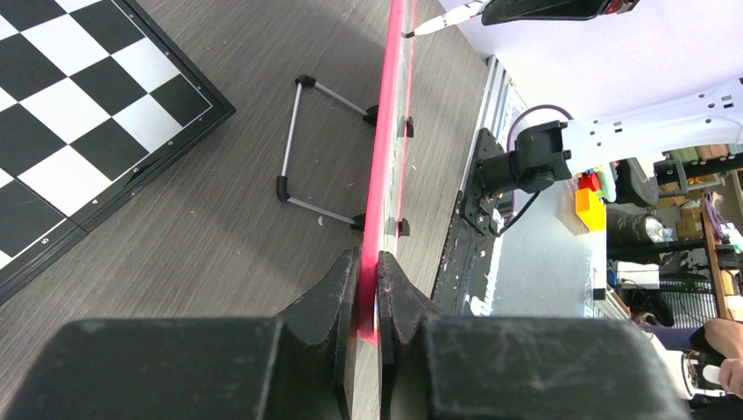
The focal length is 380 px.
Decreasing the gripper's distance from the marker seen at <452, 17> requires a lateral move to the right.
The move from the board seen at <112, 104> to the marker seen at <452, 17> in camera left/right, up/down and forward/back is 9.9 inches right, 2.1 inches up and 0.8 inches back.
